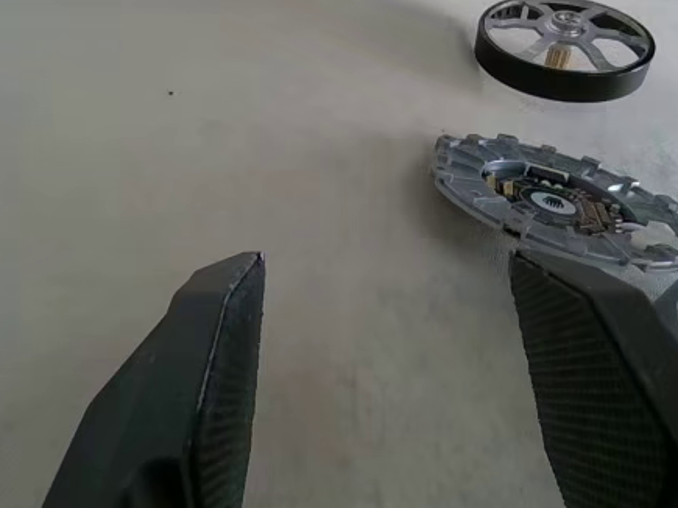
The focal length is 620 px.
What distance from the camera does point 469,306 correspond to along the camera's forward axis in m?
0.164

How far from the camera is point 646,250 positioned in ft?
0.524

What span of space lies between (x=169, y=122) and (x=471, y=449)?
0.389ft

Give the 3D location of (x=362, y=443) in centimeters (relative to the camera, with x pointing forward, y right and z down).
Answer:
(12.6, 0.5, 3.8)

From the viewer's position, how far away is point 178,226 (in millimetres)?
150

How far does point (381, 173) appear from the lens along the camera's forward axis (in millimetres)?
192

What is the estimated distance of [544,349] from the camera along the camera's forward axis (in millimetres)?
98

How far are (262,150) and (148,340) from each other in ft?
0.378

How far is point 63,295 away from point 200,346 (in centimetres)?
7.0

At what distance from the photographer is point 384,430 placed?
0.130 m

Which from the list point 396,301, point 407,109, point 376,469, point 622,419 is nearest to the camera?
point 622,419

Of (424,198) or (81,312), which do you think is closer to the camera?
(81,312)

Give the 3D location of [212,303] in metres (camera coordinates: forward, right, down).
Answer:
(0.078, -0.016, 0.006)

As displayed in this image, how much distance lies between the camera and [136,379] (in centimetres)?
6.8

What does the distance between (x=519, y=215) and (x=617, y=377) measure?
3.89 inches

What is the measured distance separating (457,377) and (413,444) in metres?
0.023

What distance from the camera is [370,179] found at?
187mm

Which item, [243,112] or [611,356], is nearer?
[611,356]

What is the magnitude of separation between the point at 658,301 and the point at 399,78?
0.130 metres

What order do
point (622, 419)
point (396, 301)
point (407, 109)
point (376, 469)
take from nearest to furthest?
point (622, 419) < point (376, 469) < point (396, 301) < point (407, 109)

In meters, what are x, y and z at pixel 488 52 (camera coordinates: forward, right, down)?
(0.258, 0.063, -0.086)

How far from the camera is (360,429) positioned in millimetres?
128

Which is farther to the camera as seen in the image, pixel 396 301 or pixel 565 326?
pixel 396 301
